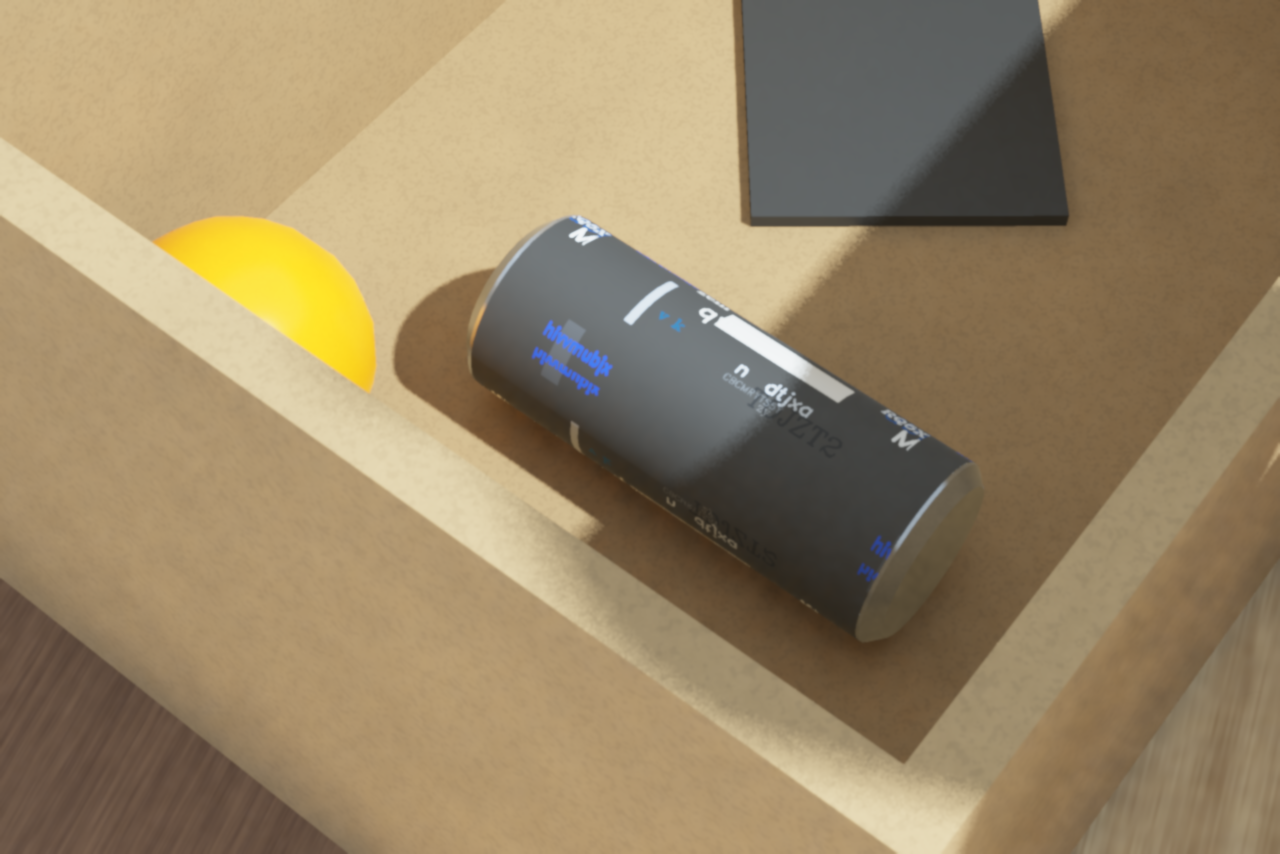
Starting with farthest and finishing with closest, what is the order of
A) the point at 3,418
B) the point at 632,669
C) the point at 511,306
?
1. the point at 511,306
2. the point at 3,418
3. the point at 632,669

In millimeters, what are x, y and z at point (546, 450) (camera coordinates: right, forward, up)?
(-25, 577, -6)

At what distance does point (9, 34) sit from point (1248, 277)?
346mm

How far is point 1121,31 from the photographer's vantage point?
25.94 inches

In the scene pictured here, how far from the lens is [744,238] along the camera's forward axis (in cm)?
61.6

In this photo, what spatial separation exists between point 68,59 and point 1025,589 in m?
0.276

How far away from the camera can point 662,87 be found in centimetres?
64.6

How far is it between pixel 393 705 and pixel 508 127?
0.911 feet

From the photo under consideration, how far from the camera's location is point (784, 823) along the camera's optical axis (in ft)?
1.014

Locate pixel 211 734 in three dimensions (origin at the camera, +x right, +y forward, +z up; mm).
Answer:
(-106, 525, -76)

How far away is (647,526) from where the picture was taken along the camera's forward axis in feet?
1.852

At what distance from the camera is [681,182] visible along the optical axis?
0.627 metres

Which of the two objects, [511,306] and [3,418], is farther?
[511,306]

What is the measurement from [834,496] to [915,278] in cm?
11.8

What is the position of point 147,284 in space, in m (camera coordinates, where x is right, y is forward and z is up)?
(-0.079, 0.339, 0.023)

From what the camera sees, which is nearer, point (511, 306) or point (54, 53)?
point (54, 53)

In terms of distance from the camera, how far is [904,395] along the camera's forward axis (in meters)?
0.587

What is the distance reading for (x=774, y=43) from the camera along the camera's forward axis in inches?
25.57

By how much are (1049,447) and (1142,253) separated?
0.074 meters

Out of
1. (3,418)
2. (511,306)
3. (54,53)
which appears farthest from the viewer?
(511,306)

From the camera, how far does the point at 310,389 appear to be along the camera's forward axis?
0.329m

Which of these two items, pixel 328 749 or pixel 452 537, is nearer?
pixel 452 537

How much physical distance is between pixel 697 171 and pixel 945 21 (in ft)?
0.313
